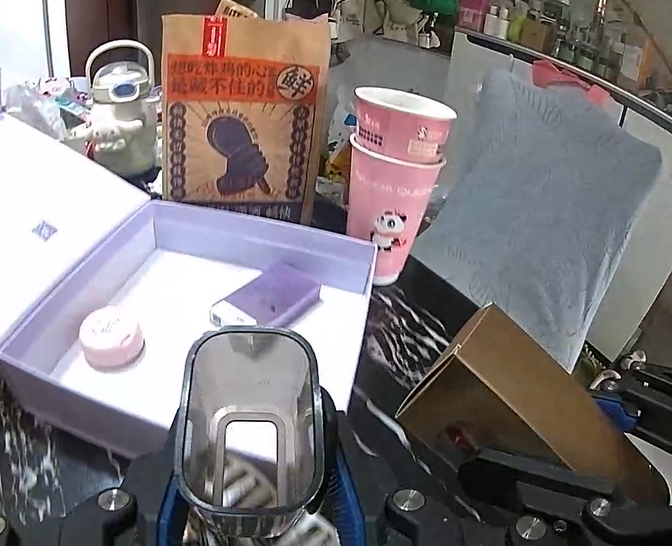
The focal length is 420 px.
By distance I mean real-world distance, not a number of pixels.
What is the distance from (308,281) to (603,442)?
0.937ft

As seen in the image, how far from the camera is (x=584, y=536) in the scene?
3.32 inches

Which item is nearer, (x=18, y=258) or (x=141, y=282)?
(x=18, y=258)

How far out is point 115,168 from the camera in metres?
0.506

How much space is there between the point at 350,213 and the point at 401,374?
0.154m

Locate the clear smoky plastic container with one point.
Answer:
[248,431]

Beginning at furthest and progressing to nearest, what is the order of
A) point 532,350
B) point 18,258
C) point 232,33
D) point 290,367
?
point 232,33
point 18,258
point 532,350
point 290,367

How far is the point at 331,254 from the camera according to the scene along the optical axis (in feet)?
1.240

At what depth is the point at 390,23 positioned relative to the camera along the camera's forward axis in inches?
85.88

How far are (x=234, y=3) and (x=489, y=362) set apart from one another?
1.246ft

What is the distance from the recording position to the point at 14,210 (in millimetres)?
269

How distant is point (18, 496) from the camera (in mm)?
177

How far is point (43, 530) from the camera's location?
0.056 metres

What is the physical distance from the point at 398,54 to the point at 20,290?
2.376m

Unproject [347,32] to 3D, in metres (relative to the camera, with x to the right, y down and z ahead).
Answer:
(0.119, -1.302, 2.009)

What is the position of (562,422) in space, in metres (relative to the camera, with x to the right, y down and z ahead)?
(0.075, 0.045, 0.115)

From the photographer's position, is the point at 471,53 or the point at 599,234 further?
the point at 471,53

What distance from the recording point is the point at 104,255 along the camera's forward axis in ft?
1.020
